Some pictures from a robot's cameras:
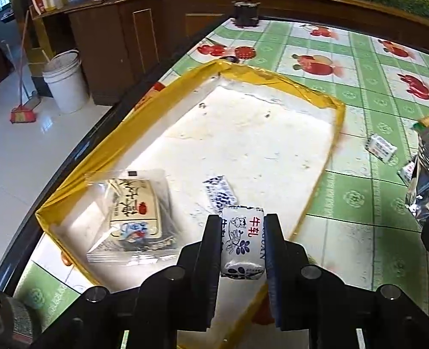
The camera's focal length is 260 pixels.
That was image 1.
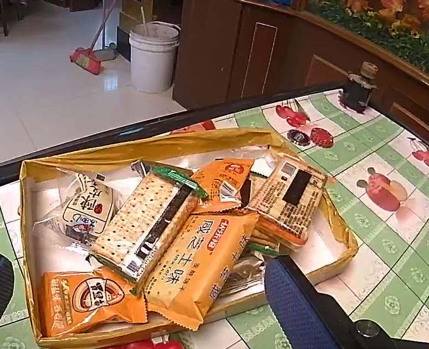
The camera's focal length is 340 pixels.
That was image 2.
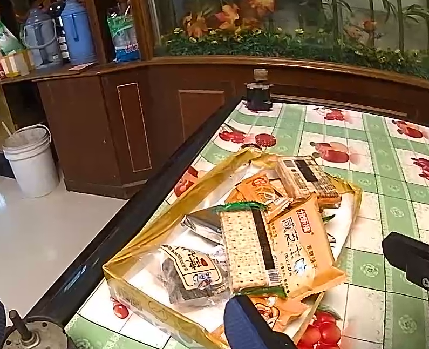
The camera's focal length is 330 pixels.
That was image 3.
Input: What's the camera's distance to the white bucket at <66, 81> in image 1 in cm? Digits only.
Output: 153.2
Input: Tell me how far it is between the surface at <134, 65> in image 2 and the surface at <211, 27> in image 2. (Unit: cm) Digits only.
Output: 62.7
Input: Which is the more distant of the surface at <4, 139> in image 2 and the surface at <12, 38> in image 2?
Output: surface at <12, 38> in image 2
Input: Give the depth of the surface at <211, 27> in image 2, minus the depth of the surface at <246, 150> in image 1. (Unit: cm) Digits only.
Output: 128.6
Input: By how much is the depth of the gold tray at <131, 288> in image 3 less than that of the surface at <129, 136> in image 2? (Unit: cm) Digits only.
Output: 14.5
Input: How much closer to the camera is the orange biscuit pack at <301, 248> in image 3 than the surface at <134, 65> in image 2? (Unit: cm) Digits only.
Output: 166.4
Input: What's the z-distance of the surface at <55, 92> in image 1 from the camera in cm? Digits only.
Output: 157.6
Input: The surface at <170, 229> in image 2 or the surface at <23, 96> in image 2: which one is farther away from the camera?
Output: surface at <23, 96> in image 2
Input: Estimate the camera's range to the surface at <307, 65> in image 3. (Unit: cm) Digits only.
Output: 133.1
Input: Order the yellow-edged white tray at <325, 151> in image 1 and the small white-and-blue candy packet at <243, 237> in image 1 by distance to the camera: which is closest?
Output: small white-and-blue candy packet
